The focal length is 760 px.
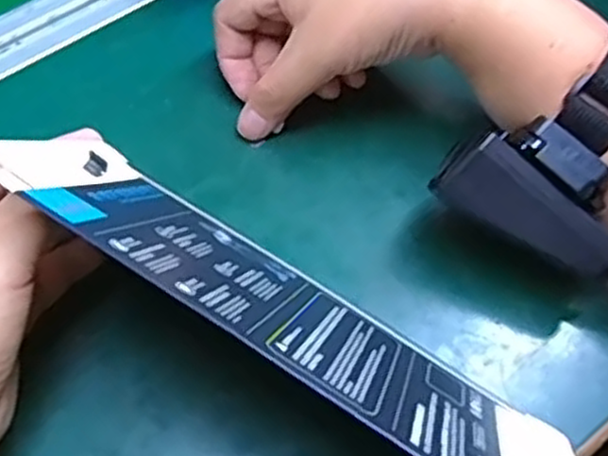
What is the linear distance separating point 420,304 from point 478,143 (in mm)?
75

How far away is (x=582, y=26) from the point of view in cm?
31.1

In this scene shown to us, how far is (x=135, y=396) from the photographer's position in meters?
0.31

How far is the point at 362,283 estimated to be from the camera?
335mm

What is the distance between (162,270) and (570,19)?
0.20 m

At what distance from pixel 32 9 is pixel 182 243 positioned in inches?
8.58

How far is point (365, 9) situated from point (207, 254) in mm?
124

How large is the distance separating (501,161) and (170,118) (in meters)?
0.16

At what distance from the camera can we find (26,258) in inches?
9.72

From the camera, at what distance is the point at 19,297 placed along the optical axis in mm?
244

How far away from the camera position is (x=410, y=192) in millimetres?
360

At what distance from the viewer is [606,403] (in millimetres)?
323

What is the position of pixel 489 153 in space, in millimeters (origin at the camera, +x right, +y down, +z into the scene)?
(69, -30, 297)

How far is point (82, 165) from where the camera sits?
0.29 metres

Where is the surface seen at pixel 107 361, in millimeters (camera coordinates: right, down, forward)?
(-81, 53, 309)

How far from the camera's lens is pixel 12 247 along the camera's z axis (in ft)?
0.80

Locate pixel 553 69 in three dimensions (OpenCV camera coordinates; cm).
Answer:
(9.7, -6.4, 30.6)
